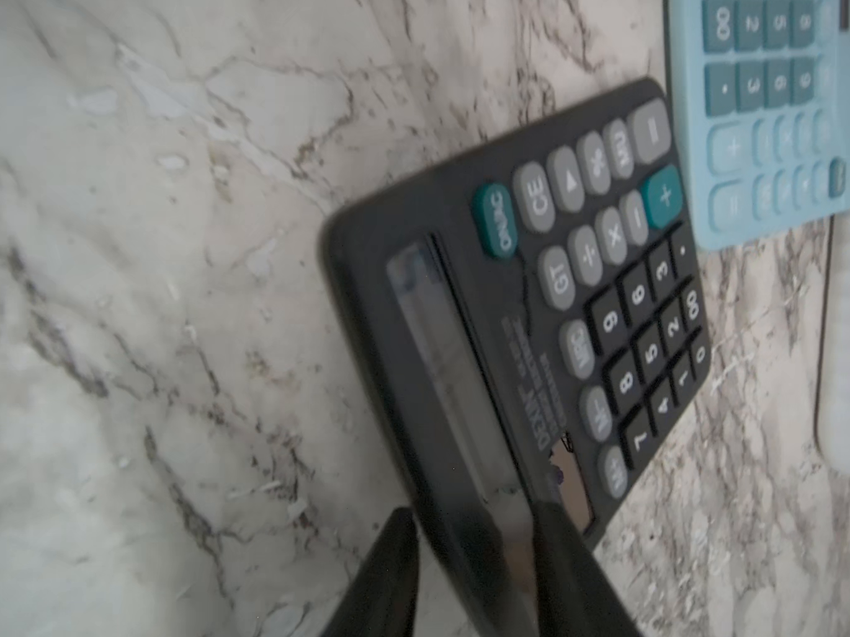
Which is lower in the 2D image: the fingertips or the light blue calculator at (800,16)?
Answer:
In the 2D image, the fingertips appear lower than the light blue calculator at (800,16).
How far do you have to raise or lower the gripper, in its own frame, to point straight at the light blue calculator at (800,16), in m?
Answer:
Shift 0.108 m up.
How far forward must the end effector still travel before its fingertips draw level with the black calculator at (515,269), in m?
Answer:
That'd be 0.033 m.
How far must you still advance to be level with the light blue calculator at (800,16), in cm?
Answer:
About 13.7 cm along the axis.
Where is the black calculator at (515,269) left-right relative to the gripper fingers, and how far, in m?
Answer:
Close to 0.011 m right.
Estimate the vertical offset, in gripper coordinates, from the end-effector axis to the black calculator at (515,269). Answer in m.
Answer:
Go 0.047 m up.
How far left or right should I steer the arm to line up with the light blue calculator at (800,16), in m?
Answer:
0.134 m right, more or less.
